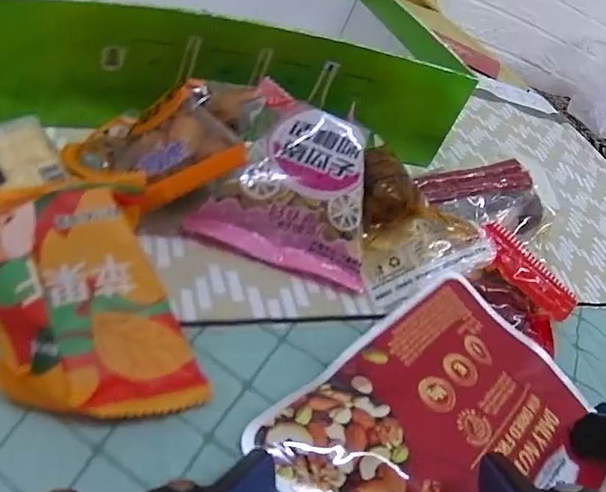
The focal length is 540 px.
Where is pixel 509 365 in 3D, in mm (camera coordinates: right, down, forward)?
(82, 47, 202)

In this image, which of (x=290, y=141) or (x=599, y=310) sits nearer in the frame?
(x=290, y=141)

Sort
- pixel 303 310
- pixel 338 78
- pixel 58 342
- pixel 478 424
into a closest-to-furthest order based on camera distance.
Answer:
pixel 58 342, pixel 478 424, pixel 303 310, pixel 338 78

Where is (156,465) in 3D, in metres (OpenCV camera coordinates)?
(-0.046, 0.064, 0.150)

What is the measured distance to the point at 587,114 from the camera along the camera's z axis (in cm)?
88.9

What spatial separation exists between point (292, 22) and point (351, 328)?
13.50 inches

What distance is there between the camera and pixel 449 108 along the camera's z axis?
316 mm

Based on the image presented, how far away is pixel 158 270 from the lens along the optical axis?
0.210 meters

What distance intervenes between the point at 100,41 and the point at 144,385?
16.5cm

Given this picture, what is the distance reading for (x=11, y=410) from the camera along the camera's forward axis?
147 millimetres

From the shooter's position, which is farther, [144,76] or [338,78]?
[338,78]

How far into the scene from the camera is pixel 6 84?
0.233 metres

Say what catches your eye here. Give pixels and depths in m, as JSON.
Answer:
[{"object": "nut pouch", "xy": [434, 429], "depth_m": 0.177}]

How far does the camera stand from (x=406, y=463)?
166 millimetres

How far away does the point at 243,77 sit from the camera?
271mm

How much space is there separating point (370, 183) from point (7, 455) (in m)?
0.194

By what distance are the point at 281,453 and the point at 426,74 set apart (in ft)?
0.734

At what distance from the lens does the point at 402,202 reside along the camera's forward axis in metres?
0.259
